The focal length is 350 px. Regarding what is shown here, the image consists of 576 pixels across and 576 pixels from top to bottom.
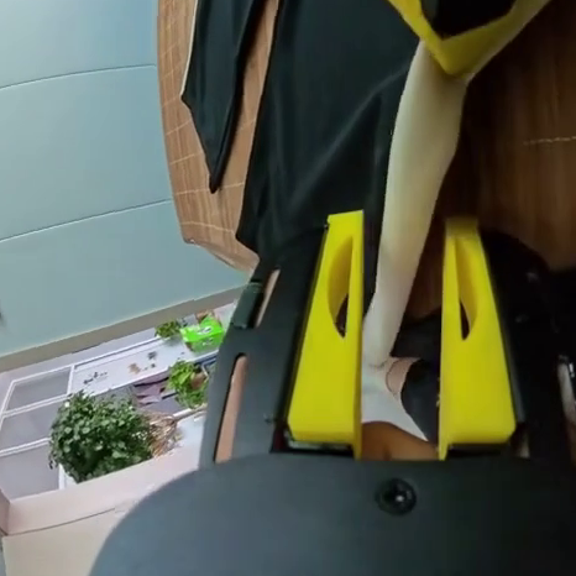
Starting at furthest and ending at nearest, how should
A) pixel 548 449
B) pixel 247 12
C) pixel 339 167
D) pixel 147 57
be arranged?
pixel 147 57, pixel 247 12, pixel 339 167, pixel 548 449

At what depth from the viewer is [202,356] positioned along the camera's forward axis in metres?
4.228

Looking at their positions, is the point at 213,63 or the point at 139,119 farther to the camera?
the point at 139,119

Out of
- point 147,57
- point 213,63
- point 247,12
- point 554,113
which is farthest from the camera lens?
point 147,57

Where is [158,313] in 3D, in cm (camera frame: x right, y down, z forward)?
(-59.4, 12.6, 160.1)

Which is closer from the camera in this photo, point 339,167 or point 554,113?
point 554,113

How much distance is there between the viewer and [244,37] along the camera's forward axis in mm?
349

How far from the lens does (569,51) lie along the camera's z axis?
0.280ft

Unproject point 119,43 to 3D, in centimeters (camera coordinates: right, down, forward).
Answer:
(-80.9, -96.3, 121.5)

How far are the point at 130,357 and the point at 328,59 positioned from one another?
5093 mm

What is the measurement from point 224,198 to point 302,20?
0.353 m

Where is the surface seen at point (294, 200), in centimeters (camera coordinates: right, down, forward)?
(0.5, -8.5, 33.9)

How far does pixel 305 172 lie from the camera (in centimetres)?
30.7

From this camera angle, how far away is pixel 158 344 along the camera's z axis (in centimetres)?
465.1

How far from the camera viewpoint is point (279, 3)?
259 mm

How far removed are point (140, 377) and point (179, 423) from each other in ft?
5.856

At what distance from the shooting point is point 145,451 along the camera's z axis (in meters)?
2.570

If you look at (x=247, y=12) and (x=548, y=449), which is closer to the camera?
(x=548, y=449)

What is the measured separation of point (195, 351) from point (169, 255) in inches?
116.26

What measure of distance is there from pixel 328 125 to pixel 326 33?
0.242 ft

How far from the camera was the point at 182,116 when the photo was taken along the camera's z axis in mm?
705

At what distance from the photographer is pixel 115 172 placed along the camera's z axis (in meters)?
1.381

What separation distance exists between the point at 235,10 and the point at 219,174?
24.8 centimetres
